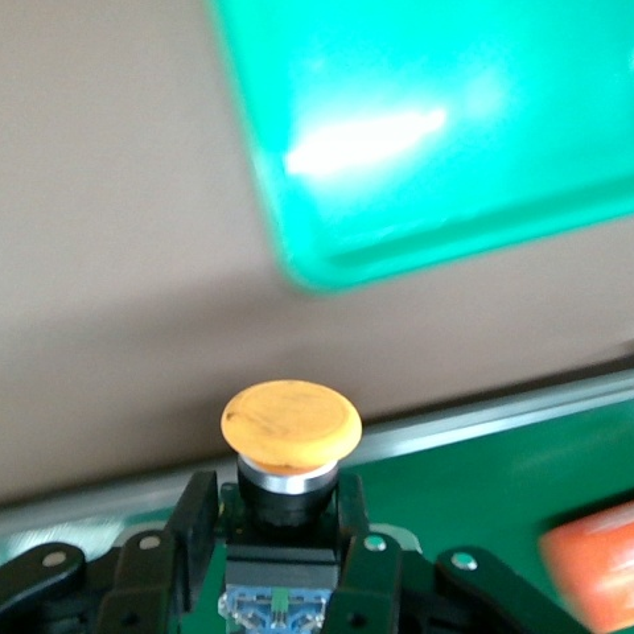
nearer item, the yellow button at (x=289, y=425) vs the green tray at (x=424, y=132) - the yellow button
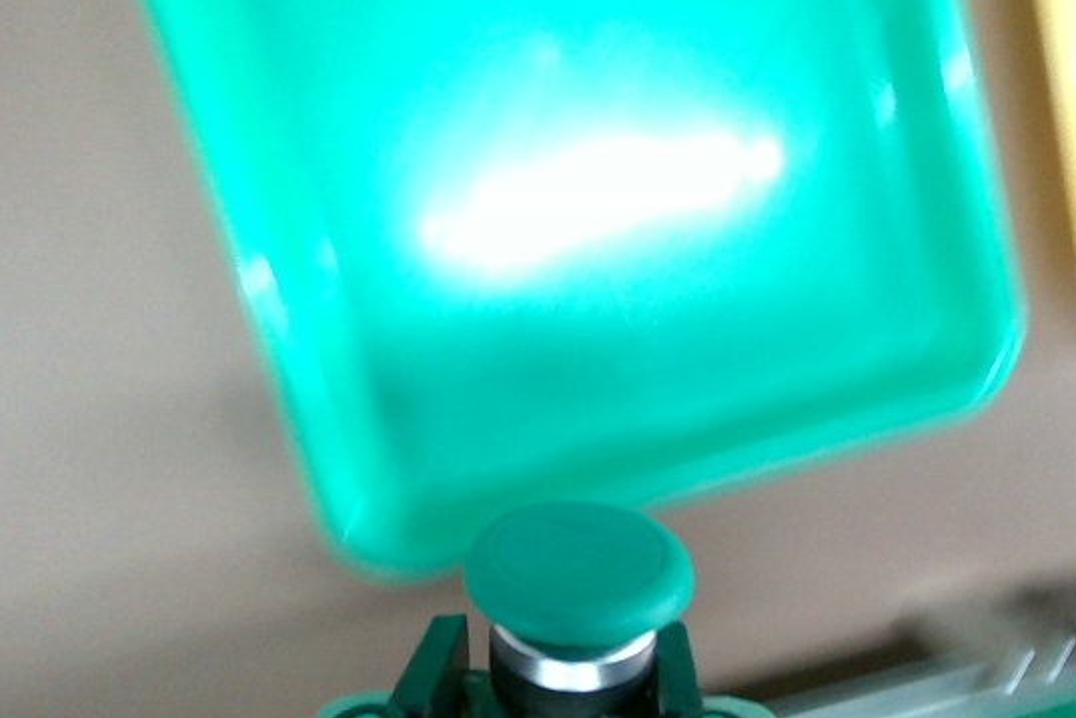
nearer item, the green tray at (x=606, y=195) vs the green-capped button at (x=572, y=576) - the green-capped button
